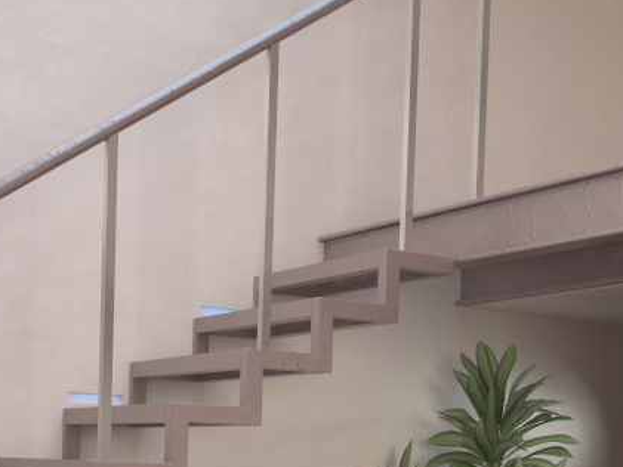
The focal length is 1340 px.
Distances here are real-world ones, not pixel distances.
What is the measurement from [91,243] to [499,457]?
1779 millimetres

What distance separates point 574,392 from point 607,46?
1.58 metres

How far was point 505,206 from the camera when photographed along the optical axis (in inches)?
179

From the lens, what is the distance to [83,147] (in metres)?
4.03

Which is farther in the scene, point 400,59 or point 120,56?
point 400,59

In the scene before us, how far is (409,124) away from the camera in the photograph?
466 cm

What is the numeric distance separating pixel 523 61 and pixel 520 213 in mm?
1834

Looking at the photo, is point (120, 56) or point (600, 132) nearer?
point (120, 56)

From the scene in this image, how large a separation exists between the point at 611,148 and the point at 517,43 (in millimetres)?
682

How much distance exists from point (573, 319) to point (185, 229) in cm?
195

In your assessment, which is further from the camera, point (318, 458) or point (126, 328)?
point (318, 458)

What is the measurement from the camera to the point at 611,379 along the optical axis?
20.4 feet

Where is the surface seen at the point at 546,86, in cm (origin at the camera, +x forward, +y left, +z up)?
(621, -104, 63)

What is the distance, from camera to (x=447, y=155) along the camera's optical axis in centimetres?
588

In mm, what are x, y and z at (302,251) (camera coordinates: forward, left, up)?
(5448, 35, -80)

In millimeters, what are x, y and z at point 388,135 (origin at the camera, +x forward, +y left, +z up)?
(5732, -317, 386)

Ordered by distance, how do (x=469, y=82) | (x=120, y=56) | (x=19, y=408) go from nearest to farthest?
(x=19, y=408), (x=120, y=56), (x=469, y=82)

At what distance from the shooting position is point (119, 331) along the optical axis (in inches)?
197

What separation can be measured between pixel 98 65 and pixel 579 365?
2.53 m

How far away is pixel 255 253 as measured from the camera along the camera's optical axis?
17.5ft

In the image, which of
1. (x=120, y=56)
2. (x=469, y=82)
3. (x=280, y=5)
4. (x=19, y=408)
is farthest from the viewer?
(x=469, y=82)

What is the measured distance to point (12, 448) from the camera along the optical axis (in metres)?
4.72

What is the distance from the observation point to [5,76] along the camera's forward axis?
16.1 ft
